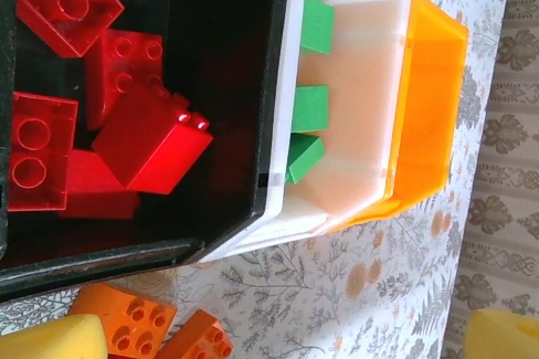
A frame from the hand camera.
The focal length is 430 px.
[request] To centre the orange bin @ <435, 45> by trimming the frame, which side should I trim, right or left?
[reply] Left
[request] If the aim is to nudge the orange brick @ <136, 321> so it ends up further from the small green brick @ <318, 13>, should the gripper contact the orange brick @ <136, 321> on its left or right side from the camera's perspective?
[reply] Right
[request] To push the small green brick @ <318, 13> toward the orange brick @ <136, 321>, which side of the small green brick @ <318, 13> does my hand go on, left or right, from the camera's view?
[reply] Right
